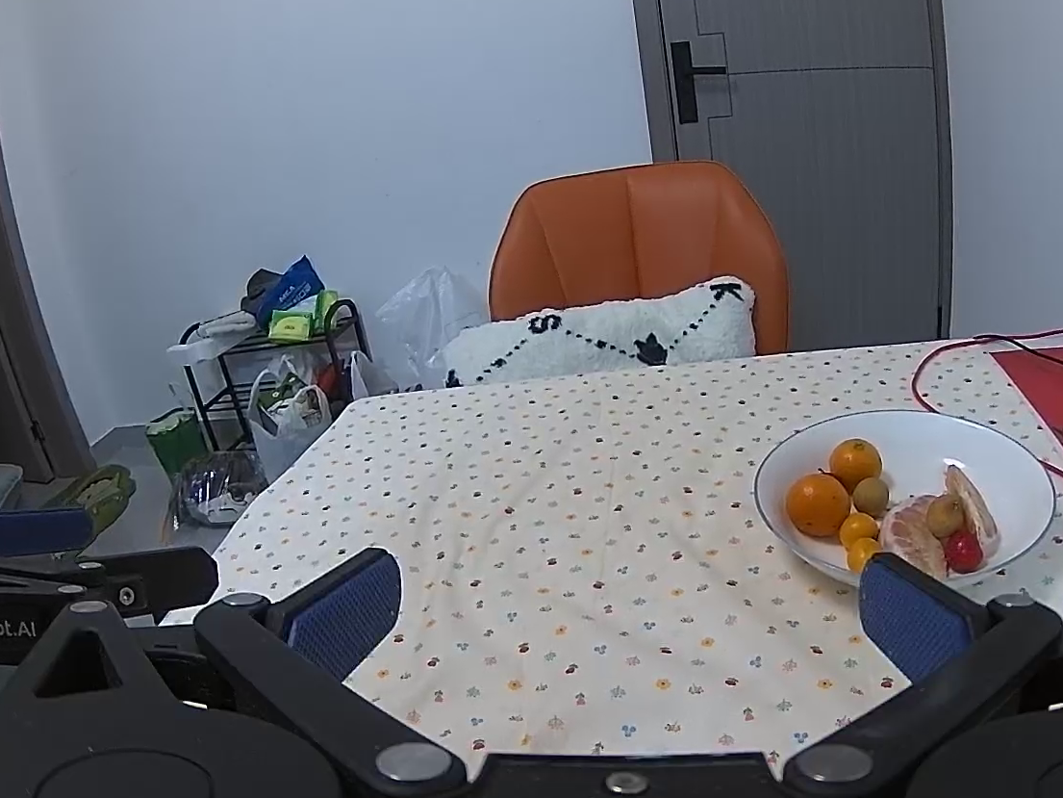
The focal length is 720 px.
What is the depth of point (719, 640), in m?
0.396
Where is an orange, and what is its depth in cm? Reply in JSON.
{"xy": [817, 502], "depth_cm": 44.9}
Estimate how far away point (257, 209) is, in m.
2.096
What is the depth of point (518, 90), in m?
1.928
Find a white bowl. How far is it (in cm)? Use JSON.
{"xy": [919, 446], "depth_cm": 51.5}
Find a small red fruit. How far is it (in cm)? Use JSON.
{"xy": [961, 550], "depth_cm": 39.9}
